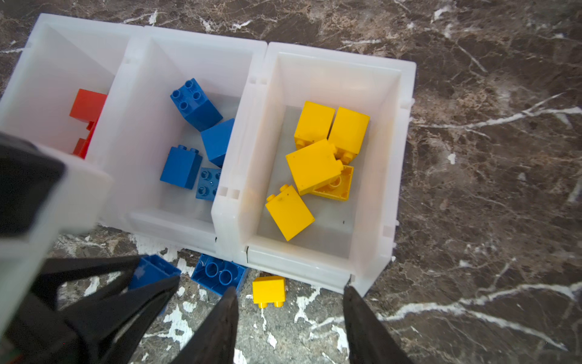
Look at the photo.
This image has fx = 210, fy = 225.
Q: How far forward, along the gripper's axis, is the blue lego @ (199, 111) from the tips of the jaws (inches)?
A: Something like 6.4 inches.
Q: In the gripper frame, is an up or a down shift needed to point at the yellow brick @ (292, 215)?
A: You'd move down.
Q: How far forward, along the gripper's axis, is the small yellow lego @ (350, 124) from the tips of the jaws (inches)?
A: Something like 5.5 inches.
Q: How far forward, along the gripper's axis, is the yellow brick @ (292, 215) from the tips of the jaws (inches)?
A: Something like 3.7 inches.
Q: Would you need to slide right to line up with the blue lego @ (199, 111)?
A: no
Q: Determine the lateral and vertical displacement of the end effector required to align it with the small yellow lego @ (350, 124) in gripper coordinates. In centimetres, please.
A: Go 6.2 centimetres right and 4.4 centimetres up.
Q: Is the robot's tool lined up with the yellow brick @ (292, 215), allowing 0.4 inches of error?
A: no
